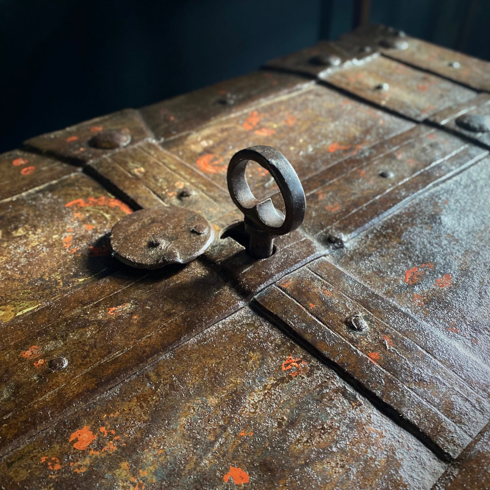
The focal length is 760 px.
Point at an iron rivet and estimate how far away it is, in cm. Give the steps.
Position in the image: (110, 139)
Edges: (89, 142), (130, 137)
Size in pixels = sqrt((130 - 89)^2 + (142 - 137)^2) = 41 px
Real size: about 3.5 cm
Distance = focal length * real size / size in pixels = 760 * 3.5 / 41 = 64.9 cm
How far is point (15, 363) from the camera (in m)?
0.46
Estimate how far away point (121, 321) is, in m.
0.48
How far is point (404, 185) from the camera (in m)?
0.59
